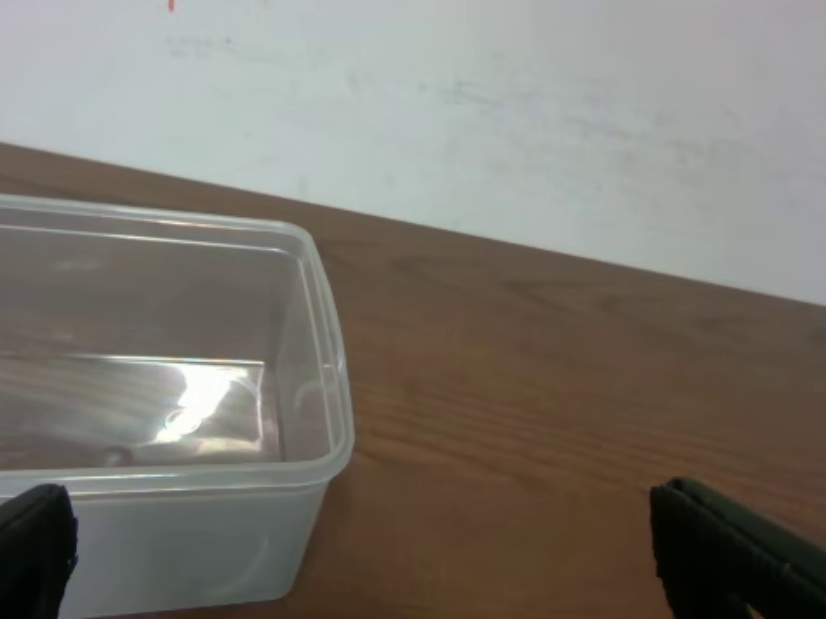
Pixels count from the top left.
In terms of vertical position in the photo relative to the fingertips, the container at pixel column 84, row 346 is further up.
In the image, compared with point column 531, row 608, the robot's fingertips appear higher.
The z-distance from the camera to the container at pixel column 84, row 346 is 34.5 centimetres.
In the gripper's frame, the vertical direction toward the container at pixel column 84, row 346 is down.
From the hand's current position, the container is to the left.
